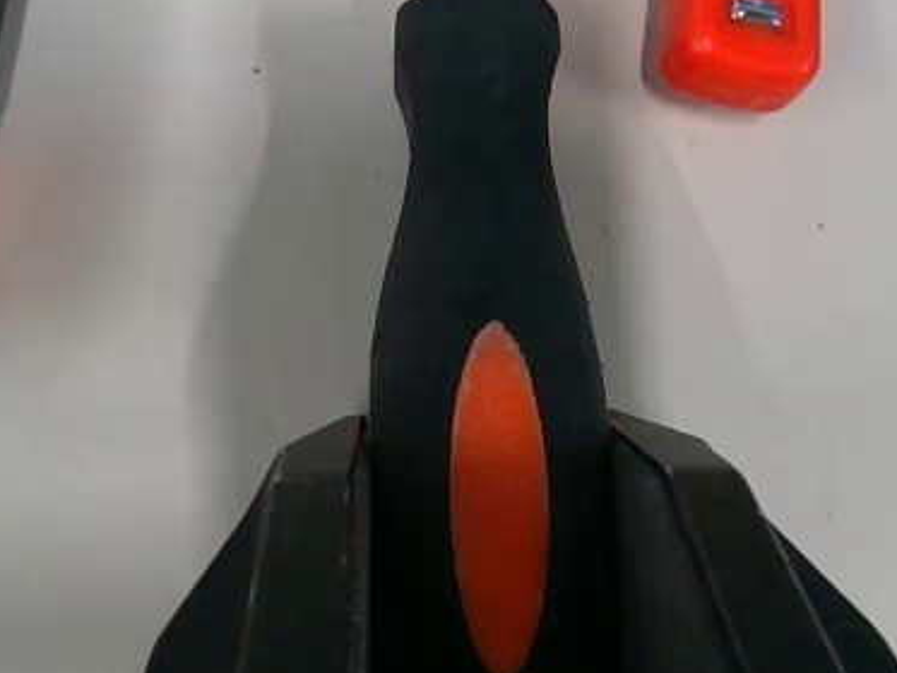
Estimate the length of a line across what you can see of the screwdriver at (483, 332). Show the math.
Actual size ≈ 2.3 cm
Endpoints: (372, 334), (591, 331)
Size in pixels = √((591 - 372)² + (334 - 331)²) = 219 px
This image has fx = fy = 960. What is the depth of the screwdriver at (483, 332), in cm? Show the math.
Depth = focal length · actual size / size in pixels = 960 · 2.3 / 219 = 10.1 cm
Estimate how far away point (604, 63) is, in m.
0.12
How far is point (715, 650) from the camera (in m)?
0.07
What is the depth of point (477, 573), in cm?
8.8
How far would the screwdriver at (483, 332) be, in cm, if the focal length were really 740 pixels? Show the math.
Depth = focal length · actual size / size in pixels = 740 · 2.3 / 219 = 7.8 cm
